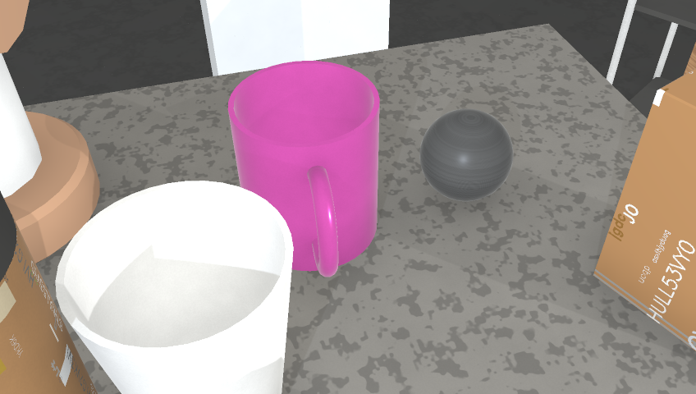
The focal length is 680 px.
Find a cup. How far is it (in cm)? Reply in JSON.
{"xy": [182, 290], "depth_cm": 31.9}
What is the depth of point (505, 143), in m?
0.406
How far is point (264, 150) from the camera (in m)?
0.340
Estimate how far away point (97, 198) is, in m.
0.434
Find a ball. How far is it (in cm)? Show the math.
Position in the image: (466, 154)
Edge pixels: (433, 188), (499, 122)
Size in pixels = sqrt((499 - 433)^2 + (188 - 122)^2) = 93 px
Physical size ≈ 5.6 cm
Distance from the camera = focal length * physical size / size in pixels = 680 * 5.6 / 93 = 40.9 cm
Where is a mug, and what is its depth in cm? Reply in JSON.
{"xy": [291, 169], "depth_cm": 34.3}
